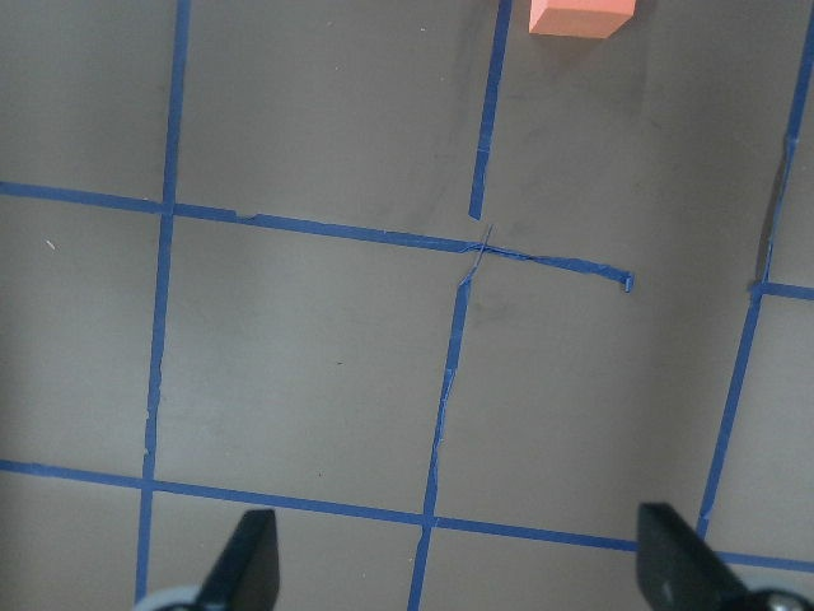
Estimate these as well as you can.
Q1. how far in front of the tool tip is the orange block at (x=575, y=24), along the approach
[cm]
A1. The orange block at (x=575, y=24) is 28.3cm ahead.

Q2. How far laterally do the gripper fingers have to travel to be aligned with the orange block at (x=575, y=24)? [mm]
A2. 103mm right.

